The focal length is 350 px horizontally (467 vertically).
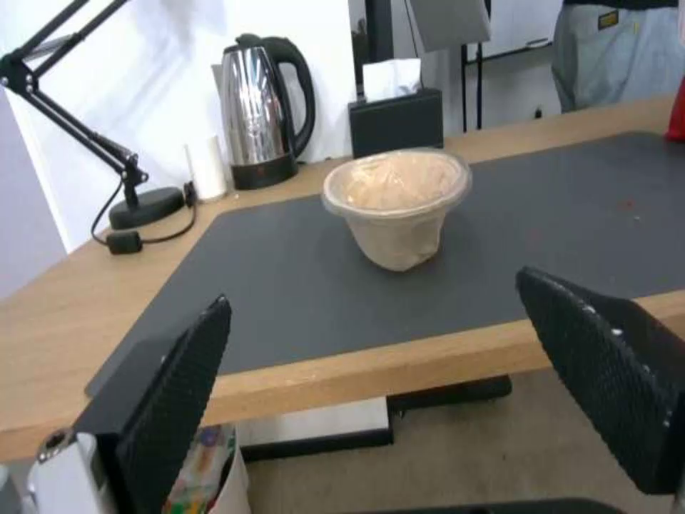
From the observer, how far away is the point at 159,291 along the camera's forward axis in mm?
404

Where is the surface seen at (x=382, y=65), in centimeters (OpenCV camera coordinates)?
(9.1, -32.3, 76.5)

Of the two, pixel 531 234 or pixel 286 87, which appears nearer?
pixel 531 234

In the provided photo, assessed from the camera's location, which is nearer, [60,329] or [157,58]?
[60,329]

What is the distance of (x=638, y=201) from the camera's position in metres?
0.38

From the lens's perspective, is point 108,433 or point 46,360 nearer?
point 108,433

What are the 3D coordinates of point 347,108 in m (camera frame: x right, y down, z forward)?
(0.014, -0.273, 0.829)

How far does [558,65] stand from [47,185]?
1657mm

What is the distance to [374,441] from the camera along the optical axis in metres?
1.14

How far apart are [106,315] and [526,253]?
0.45 m

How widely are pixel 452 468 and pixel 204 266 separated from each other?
36.35 inches

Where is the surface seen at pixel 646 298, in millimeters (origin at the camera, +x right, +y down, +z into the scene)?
(225, 21, 253)

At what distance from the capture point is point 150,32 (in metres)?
0.78

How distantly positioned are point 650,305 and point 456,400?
1.08 meters

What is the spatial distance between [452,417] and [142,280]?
1.06 m

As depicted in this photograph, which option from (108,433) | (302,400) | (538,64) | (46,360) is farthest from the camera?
(538,64)

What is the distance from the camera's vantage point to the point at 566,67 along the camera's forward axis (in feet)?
4.00

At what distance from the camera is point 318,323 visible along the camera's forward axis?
0.30m

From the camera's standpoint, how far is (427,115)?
2.397ft

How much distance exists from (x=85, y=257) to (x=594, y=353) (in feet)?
2.22

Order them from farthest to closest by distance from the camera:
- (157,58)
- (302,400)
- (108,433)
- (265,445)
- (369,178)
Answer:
(265,445)
(157,58)
(369,178)
(302,400)
(108,433)

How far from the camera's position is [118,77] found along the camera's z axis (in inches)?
31.75

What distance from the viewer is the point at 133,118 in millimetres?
836
